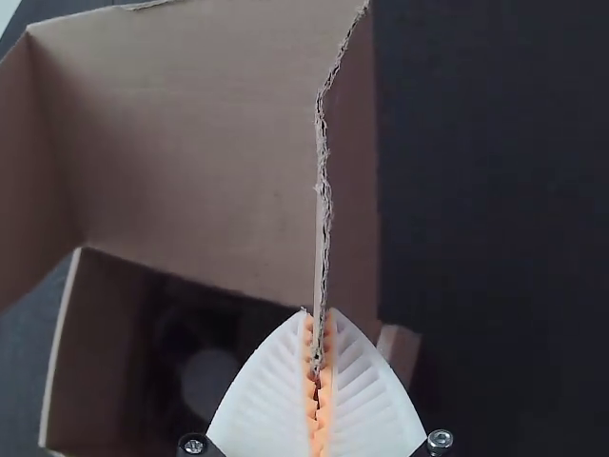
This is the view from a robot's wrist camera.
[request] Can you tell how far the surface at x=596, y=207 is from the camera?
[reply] ~26.8 centimetres
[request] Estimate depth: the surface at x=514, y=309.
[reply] ~27.0 centimetres
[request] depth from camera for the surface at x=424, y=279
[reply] ~29.2 centimetres
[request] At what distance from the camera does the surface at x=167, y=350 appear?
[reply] ~32.0 centimetres
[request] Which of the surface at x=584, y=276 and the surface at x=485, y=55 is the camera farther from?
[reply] the surface at x=485, y=55
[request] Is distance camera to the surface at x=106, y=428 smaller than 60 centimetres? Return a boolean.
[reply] true
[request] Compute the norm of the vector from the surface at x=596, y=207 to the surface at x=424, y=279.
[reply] ~11.5 centimetres
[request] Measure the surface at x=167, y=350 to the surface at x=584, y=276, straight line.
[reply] ~26.0 centimetres
